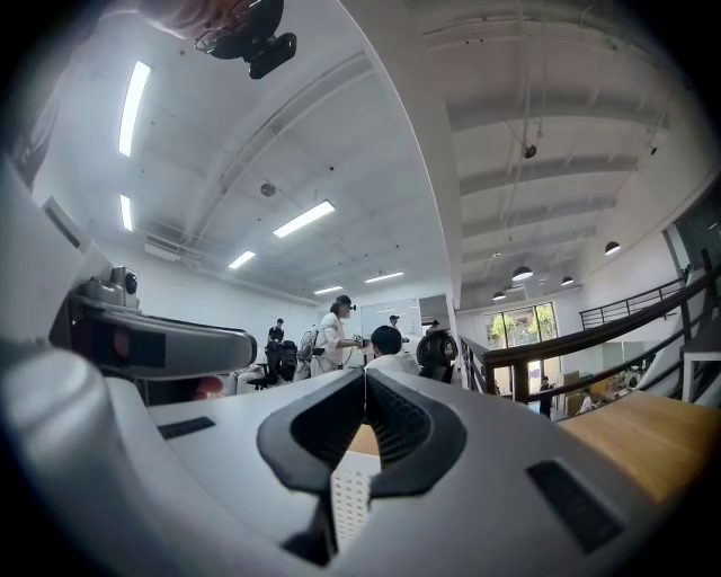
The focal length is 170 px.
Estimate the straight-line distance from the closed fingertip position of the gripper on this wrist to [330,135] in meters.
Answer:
2.782

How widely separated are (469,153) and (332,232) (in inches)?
128.01

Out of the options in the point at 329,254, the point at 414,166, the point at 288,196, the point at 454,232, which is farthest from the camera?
the point at 329,254

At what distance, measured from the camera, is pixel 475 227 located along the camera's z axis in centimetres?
381.6

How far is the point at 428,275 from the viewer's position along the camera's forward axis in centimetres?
537.8

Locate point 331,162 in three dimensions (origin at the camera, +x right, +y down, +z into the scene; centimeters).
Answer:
(-53.9, -191.0, 229.4)

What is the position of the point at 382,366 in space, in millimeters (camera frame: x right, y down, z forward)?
(86, 437, 865)

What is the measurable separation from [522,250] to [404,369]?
19.984ft

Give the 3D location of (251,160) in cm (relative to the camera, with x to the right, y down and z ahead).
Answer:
(-163.1, -178.1, 183.3)

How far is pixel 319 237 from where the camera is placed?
13.691ft

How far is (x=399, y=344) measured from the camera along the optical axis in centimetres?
100.9

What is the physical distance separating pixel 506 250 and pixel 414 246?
3.044 m

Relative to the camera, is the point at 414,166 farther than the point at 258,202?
No

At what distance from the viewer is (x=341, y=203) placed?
3161 millimetres

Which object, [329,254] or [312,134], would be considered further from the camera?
[329,254]

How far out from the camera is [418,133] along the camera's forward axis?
73.6 centimetres

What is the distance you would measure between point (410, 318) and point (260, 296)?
5.238 metres

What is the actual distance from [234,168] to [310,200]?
143.9cm

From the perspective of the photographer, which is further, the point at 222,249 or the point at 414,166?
the point at 222,249

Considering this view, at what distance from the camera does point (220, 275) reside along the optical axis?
452.4cm

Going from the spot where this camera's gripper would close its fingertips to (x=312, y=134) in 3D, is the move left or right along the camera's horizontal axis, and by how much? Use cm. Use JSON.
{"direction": "left", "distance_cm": 72.5}

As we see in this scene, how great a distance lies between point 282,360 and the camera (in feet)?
10.148

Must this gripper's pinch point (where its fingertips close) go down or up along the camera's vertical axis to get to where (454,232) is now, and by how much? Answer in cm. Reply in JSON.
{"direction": "up", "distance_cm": 62.3}

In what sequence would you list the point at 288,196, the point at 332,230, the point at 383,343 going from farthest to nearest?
the point at 332,230 → the point at 288,196 → the point at 383,343

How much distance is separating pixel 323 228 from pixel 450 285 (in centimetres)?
400.0

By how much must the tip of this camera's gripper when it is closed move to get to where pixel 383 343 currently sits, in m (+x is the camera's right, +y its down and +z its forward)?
(0.111, 0.295, 0.891)

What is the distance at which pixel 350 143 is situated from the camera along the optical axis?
6.603ft
